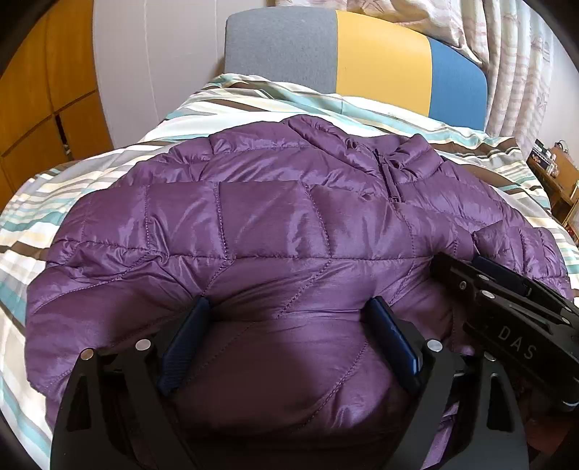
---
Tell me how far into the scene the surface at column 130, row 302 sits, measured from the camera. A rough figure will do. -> approx. 9 centimeters
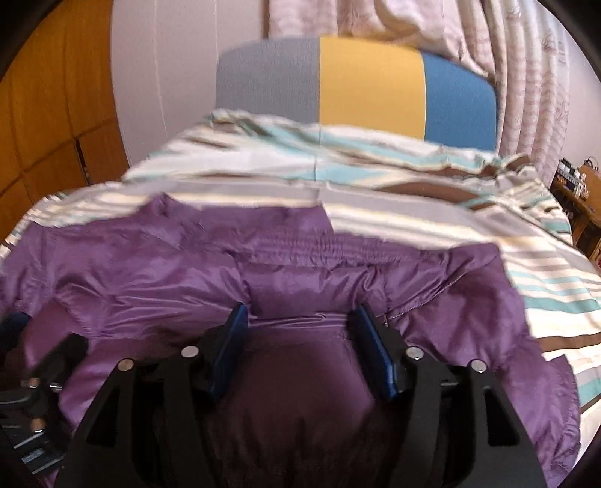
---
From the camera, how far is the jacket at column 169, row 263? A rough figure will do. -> approx. 11 centimeters
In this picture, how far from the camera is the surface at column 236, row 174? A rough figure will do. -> approx. 34 centimeters
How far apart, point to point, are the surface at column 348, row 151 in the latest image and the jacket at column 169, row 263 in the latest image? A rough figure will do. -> approx. 62 centimeters
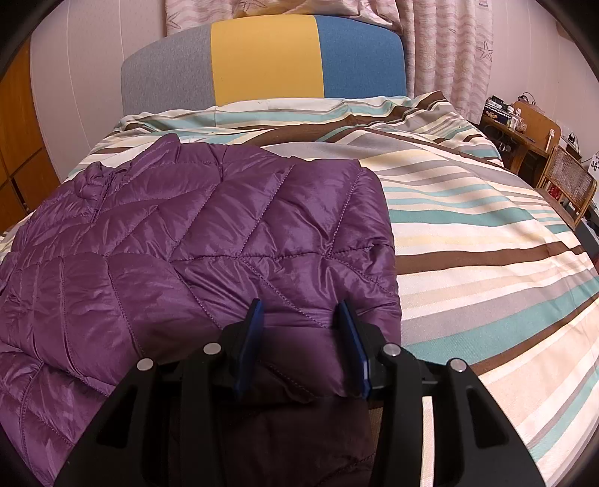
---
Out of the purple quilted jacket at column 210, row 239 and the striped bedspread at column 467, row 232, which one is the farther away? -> the striped bedspread
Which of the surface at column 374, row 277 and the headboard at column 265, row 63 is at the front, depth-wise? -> the surface at column 374, row 277
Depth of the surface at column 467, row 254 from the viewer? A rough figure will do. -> approx. 15 centimeters
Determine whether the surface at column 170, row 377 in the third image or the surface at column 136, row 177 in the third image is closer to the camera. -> the surface at column 170, row 377 in the third image
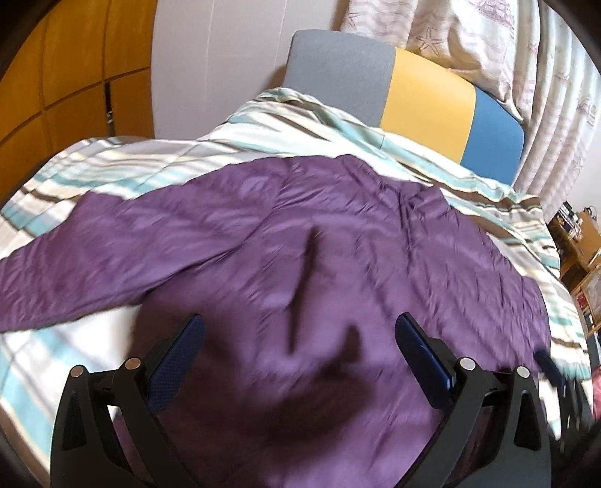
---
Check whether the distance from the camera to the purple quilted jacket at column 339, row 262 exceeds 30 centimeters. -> no
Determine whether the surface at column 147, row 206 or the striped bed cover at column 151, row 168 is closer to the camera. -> the surface at column 147, row 206
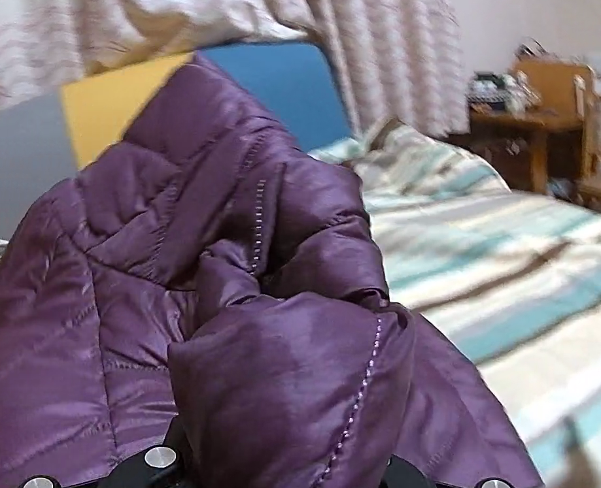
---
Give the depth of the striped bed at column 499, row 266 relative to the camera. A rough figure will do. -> approx. 36 centimeters
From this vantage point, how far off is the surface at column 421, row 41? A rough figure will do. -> approx. 126 centimeters
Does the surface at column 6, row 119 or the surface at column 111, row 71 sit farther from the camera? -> the surface at column 111, row 71
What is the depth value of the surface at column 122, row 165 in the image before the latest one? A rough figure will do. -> approx. 27 centimeters
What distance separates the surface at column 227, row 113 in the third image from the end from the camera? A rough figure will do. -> approx. 59 centimeters
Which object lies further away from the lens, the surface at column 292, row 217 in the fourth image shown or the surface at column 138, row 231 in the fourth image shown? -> the surface at column 292, row 217 in the fourth image shown
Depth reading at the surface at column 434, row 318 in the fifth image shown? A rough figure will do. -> approx. 31 centimeters
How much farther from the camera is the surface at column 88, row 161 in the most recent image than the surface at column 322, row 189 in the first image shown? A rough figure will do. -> 69 centimeters
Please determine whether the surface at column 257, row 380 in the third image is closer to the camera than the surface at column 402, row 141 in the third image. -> yes
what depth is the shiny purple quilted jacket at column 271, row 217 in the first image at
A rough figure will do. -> approx. 12 centimeters
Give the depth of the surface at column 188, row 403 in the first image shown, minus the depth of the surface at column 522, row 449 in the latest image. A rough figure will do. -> -9 centimeters
